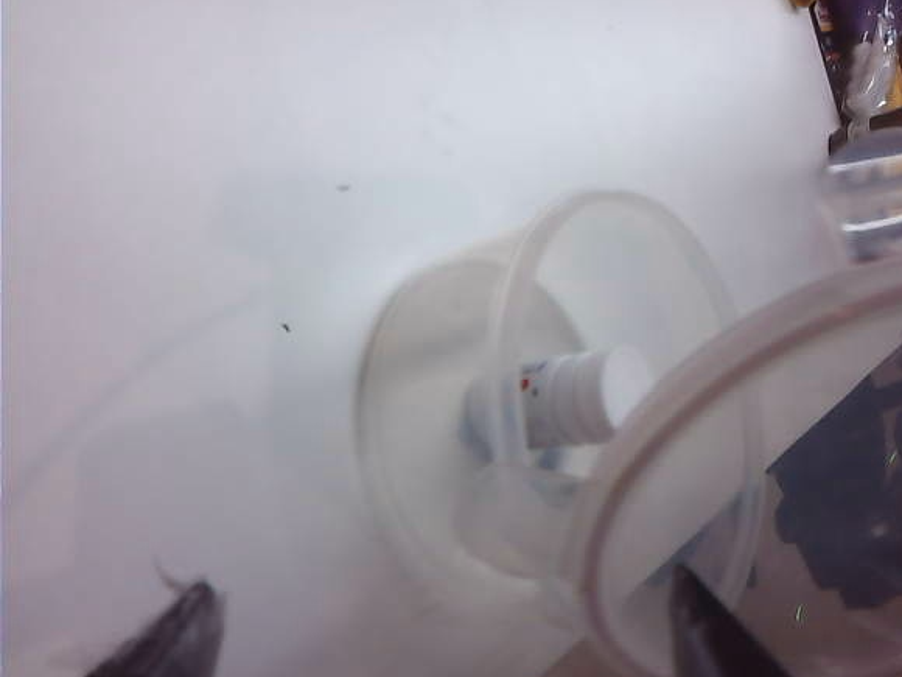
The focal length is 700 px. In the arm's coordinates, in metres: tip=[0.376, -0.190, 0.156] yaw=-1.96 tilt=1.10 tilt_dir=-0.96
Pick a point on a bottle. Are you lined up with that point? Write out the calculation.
Bottle: pixel (573, 397)
Where the gripper would land, going straight down: (106, 579)
Offset right in the image ≈ 0.122 m
Offset up in the image ≈ 0.062 m
Image right, in the arm's axes = (cos(yaw), sin(yaw)) = (cos(-1.96), sin(-1.96)) = (-0.379, -0.925)
Image up, in the arm's axes = (-sin(yaw), cos(yaw)) = (0.925, -0.379)
Move = offset right × image right + offset up × image up = 0.122 × (-0.379, -0.925) + 0.062 × (0.925, -0.379) = (0.011, -0.136) m
Goal = tip + move = (0.376, -0.190) + (0.011, -0.136) = (0.387, -0.326) m
Length of the move = √(0.011² + (-0.136)²) = 0.136 m
Lined up (within 0.02 m)? 0.136 ≥ 0.02, so no
